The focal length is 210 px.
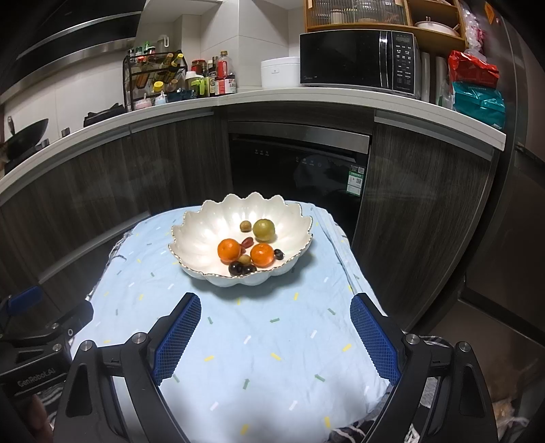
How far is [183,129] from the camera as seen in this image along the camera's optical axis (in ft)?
2.25

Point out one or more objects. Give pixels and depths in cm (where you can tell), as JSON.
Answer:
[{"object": "microwave", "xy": [357, 60]}, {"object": "white worktop", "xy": [340, 94], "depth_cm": 41.2}, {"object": "built-in dishwasher", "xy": [299, 167], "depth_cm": 65.0}, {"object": "white rice cooker", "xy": [279, 72], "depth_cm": 73.5}, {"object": "pale blue cloth", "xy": [255, 341], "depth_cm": 27.2}, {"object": "white scalloped bowl", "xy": [204, 235], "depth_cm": 46.3}]

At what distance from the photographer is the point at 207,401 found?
19.0 centimetres

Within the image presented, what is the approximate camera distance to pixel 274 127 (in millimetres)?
635

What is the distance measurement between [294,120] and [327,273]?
1.544 feet

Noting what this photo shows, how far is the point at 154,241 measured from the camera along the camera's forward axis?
469 millimetres

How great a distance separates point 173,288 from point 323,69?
2.712ft

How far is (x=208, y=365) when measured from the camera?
9.25 inches

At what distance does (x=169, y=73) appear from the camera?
2.583 feet

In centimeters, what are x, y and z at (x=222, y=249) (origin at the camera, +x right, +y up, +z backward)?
(-10.0, -2.9, -38.9)

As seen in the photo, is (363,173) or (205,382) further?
(363,173)

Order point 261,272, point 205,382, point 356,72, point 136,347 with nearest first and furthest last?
point 136,347, point 205,382, point 261,272, point 356,72

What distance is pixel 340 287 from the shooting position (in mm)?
346

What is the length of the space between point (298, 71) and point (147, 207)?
83.2 centimetres

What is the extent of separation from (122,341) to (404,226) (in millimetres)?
679

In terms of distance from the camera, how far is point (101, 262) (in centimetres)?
60.7

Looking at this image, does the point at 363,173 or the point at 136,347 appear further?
the point at 363,173

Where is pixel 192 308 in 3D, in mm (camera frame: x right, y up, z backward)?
(-43, -38, -98)
